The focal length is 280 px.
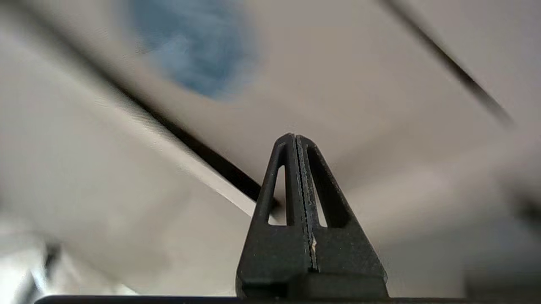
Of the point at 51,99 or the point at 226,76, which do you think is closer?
the point at 226,76

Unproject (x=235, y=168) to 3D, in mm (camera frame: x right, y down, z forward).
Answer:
(-30, 12, 240)

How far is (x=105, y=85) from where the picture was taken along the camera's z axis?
0.22 metres

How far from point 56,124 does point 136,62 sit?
134mm

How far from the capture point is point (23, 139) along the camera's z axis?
0.30 meters

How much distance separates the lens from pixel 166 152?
0.786 feet

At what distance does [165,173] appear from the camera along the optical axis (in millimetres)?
258

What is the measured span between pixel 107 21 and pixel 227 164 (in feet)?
0.44

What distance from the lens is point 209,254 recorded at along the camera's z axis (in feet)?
1.16

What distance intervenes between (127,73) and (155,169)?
93 millimetres

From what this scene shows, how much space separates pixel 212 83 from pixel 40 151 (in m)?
0.26

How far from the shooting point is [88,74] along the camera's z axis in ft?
0.73

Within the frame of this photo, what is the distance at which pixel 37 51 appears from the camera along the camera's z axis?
21.8 centimetres

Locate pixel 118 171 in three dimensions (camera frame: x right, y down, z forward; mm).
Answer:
(-158, 17, 284)

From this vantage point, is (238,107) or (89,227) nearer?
(238,107)

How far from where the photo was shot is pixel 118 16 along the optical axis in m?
0.17

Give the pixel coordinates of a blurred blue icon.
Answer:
(194, 47)

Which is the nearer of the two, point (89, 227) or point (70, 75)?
point (70, 75)
